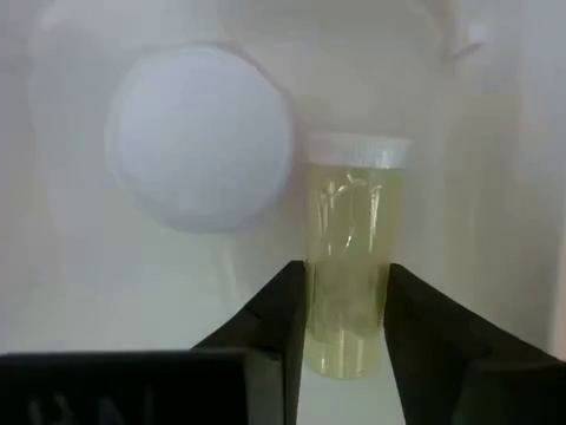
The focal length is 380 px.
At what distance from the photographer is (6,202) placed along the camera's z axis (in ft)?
0.408

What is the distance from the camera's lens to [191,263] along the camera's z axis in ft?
0.416

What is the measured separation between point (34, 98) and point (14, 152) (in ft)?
0.058

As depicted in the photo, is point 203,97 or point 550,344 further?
point 550,344

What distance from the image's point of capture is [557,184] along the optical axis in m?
0.117

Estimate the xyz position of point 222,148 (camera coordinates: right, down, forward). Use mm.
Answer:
(-17, -18, 111)

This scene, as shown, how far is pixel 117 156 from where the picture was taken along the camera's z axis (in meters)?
0.119

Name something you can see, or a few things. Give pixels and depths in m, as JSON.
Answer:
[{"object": "yellow-green bottle", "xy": [347, 272], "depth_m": 0.098}]

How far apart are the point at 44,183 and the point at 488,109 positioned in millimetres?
139

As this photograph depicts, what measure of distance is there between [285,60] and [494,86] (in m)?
0.064

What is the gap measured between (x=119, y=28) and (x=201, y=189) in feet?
0.167

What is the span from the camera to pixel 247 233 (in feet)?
0.406

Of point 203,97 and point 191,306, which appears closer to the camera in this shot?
point 203,97

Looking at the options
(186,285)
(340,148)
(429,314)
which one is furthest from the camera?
(186,285)

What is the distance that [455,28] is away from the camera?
10.9cm

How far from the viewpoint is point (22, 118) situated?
119mm

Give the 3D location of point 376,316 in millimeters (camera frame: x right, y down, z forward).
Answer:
(25, 28, 100)

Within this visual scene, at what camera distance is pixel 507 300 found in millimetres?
126
